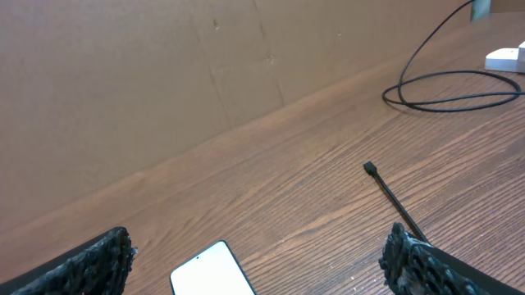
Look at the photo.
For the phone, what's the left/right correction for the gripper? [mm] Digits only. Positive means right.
-58

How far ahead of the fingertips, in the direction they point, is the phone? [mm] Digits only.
130

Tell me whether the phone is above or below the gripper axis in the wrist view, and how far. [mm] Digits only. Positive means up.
-182

